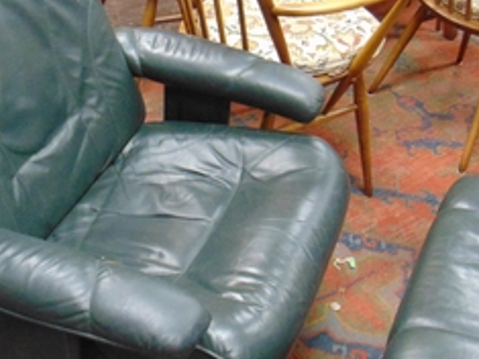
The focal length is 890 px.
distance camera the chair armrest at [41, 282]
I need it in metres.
1.158 m
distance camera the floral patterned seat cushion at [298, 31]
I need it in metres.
1.887 m
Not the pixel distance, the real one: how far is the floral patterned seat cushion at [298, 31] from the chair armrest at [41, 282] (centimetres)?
91.8 cm
